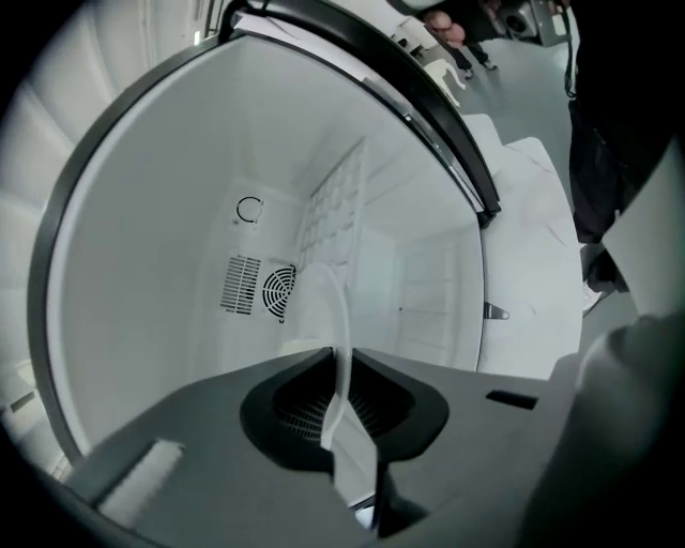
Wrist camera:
farther from camera (point (469, 343) vs point (463, 143)) = point (469, 343)
point (472, 320) distance from point (463, 143) = 27.5 centimeters
camera range to the slotted grille @ (241, 283) = 21.0 centimeters
camera range to the round fan vent @ (279, 287) = 23.6 centimeters
depth to point (429, 238) = 33.3 centimeters
point (304, 164) depth beyond point (411, 139) = 5.4 centimeters
point (446, 271) vs point (472, 320) closest = point (472, 320)
